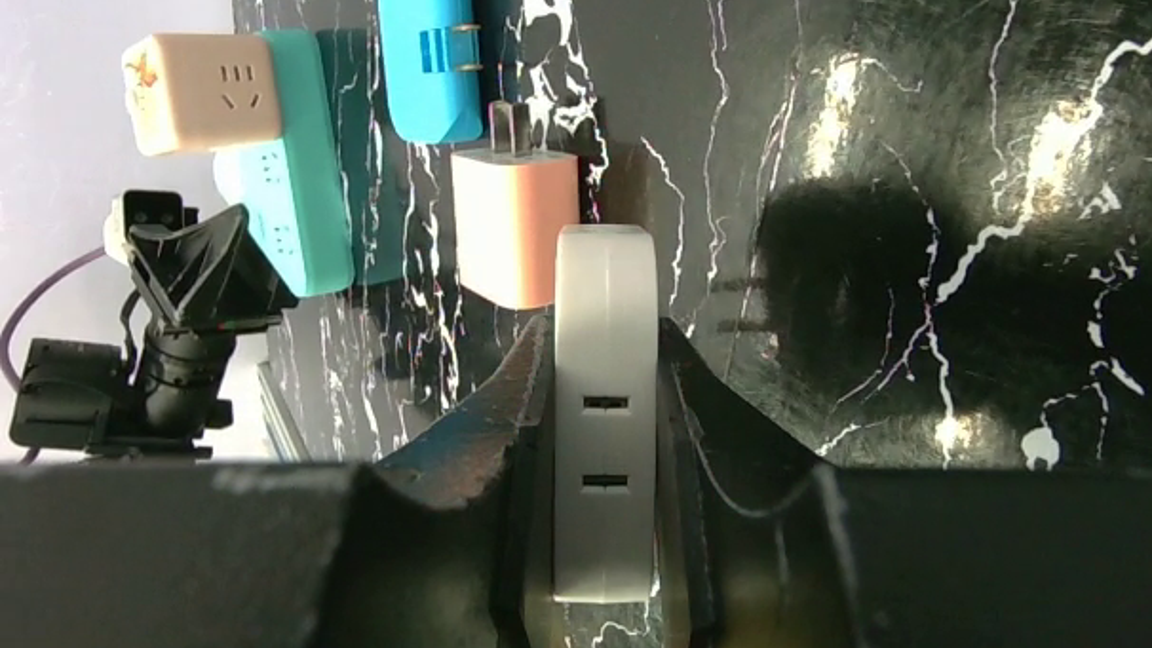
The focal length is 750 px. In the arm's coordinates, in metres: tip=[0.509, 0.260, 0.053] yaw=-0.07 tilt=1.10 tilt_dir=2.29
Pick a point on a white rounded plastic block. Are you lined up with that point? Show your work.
White rounded plastic block: pixel (605, 314)
Where the gripper would land if lowered straight down: (746, 296)
Offset right in the image ≈ 0.023 m (as if seen from straight overhead; perspective puts the point's pixel left of the landing spot)
Offset up in the image ≈ 0.012 m (as if seen from straight overhead; perspective puts the point's pixel below the landing spot)
Image right, in the arm's axes = (cos(yaw), sin(yaw)) = (cos(-0.07), sin(-0.07)) = (0.998, -0.070)
Image up, in the arm's axes = (-sin(yaw), cos(yaw)) = (0.070, 0.998)
Move = offset right × image right + offset up × image up = 0.023 × (0.998, -0.070) + 0.012 × (0.070, 0.998) = (0.024, 0.010) m
New position = tip + move = (0.509, 0.260) + (0.024, 0.010) = (0.533, 0.270) m
Length of the move = √(0.024² + 0.010²) = 0.026 m
Lined up (within 0.02 m)? 0.026 ≥ 0.02, so no
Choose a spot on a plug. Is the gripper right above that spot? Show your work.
Plug: pixel (514, 187)
Where the gripper would land if lowered straight down: (746, 296)
Offset right in the image ≈ -0.066 m
Offset up in the image ≈ 0.020 m
Image right, in the arm's axes = (cos(yaw), sin(yaw)) = (cos(-0.07), sin(-0.07)) = (0.998, -0.070)
Image up, in the arm's axes = (-sin(yaw), cos(yaw)) = (0.070, 0.998)
Move = offset right × image right + offset up × image up = -0.066 × (0.998, -0.070) + 0.020 × (0.070, 0.998) = (-0.064, 0.025) m
New position = tip + move = (0.509, 0.260) + (-0.064, 0.025) = (0.445, 0.285) m
Length of the move = √((-0.064)² + 0.025²) = 0.069 m
Lined up (within 0.02 m)? 0.069 ≥ 0.02, so no
